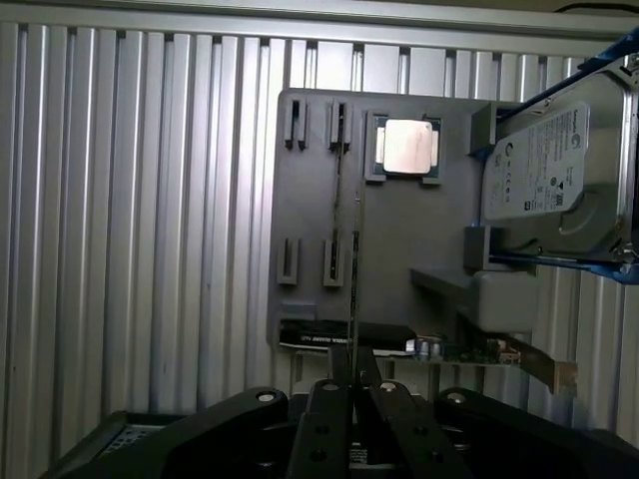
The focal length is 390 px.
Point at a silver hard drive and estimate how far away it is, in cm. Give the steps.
Position in the image: (560, 190)
Edge pixels: (559, 257), (561, 90)
Apparent span = √((561 - 559)² + (257 - 90)²) = 167 px
Actual span ≈ 9.8 cm
Distance from the camera = focal length · actual span / apparent span = 390 · 9.8 / 167 = 22.9 cm
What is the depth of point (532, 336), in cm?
33.7
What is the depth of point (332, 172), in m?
0.323
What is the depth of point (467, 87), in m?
0.332
